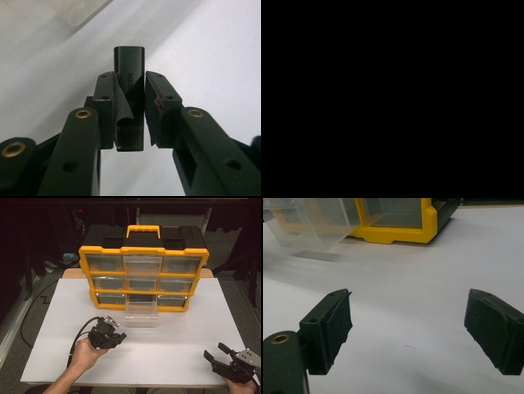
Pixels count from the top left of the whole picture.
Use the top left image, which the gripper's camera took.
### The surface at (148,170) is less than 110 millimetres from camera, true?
no

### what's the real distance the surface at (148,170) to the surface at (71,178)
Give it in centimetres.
The straight-line distance between the surface at (148,170) and the surface at (71,178) is 11.8 centimetres.

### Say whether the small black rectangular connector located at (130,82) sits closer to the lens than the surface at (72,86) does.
yes

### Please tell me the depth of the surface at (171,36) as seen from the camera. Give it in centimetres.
The surface at (171,36) sits 18.8 centimetres from the camera.

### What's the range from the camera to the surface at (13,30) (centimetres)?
The camera is separated from the surface at (13,30) by 16.0 centimetres.

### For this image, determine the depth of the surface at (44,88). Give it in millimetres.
The camera is separated from the surface at (44,88) by 154 millimetres.

